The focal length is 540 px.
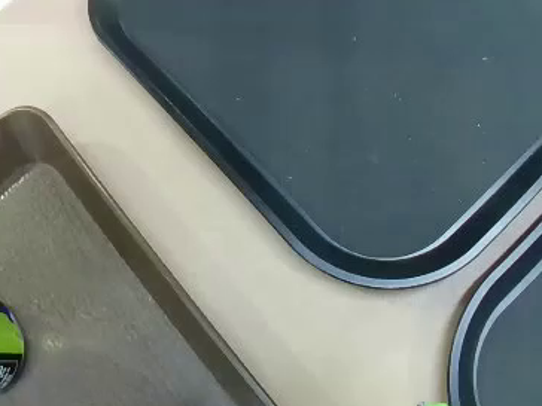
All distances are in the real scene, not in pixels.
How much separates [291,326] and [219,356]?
0.109 ft

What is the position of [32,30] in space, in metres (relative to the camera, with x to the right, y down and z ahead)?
(-0.125, -0.096, 0.262)

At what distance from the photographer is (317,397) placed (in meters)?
0.220

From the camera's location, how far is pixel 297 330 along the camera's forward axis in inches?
8.96

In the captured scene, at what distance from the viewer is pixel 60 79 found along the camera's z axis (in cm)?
25.4

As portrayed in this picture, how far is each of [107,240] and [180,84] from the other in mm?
82

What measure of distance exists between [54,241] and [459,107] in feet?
0.670

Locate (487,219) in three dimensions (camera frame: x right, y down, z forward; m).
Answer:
(0.101, 0.006, 0.239)

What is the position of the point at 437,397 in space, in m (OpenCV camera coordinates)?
(0.075, 0.083, 0.220)

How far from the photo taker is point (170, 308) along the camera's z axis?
0.228 meters

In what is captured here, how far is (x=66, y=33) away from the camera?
26.0cm

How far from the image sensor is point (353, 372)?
0.223 meters

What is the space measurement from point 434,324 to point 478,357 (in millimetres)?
25

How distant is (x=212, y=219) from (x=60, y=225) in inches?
2.80

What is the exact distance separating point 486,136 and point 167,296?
170 millimetres

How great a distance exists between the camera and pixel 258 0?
26.4 centimetres

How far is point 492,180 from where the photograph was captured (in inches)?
9.64

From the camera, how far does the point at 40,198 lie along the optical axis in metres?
0.241
